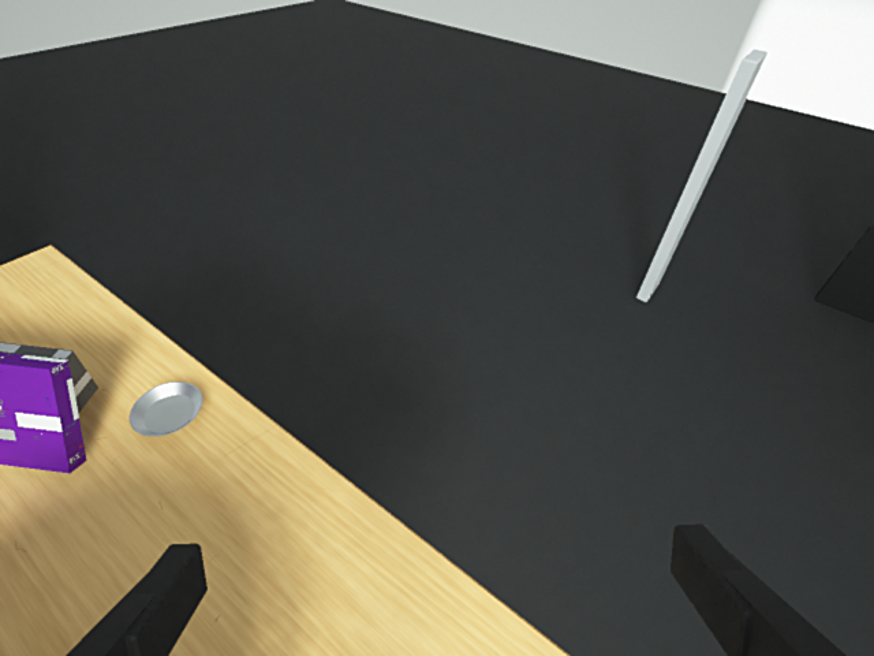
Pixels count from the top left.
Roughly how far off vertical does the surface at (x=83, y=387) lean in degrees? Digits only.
0
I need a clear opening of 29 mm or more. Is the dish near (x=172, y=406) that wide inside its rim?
yes
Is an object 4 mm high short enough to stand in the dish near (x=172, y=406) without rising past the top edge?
yes
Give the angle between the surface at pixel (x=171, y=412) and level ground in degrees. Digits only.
0
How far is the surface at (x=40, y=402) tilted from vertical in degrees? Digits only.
25
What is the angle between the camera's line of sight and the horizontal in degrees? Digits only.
44
